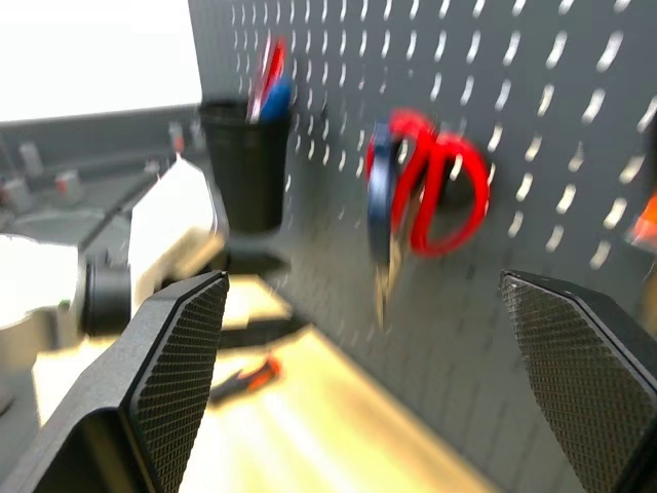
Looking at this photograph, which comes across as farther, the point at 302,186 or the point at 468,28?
the point at 302,186

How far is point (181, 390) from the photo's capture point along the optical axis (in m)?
0.07

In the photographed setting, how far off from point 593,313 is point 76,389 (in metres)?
0.09

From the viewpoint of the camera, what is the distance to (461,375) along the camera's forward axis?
31.5 centimetres

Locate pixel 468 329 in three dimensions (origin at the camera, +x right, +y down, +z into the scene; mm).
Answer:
(104, 60, 291)

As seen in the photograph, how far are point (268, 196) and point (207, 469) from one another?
24.8 cm

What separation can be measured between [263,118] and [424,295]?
0.615 ft

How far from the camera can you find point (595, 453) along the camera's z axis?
7.0 cm

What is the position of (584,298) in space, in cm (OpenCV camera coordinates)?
(5.1, 1.0, 7.8)

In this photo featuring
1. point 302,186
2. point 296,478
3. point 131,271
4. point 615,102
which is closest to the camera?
point 615,102

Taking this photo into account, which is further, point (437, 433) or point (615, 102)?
point (437, 433)

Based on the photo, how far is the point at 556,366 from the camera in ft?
0.27

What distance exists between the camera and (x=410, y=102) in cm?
26.8

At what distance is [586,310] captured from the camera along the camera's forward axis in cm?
7.4

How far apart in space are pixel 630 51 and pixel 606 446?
17.4cm

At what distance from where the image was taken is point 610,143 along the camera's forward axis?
0.18m

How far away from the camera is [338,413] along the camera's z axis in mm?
402
